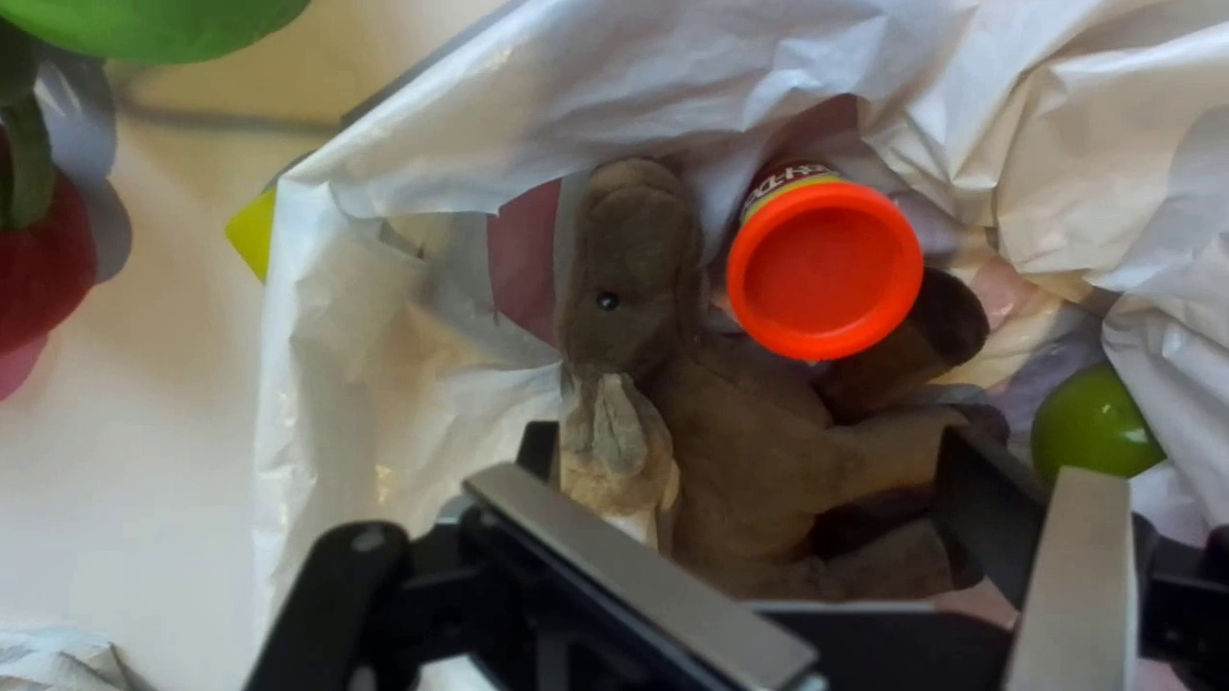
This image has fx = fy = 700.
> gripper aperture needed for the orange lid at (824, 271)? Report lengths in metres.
It measures about 0.052 m.
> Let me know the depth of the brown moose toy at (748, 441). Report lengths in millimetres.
Close to 225 mm.
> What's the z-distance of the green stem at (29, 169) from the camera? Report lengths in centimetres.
Its depth is about 20.3 cm.
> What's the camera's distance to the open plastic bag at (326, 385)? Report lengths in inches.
About 7.4 in from the camera.
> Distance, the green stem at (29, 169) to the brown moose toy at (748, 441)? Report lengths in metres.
Close to 0.227 m.
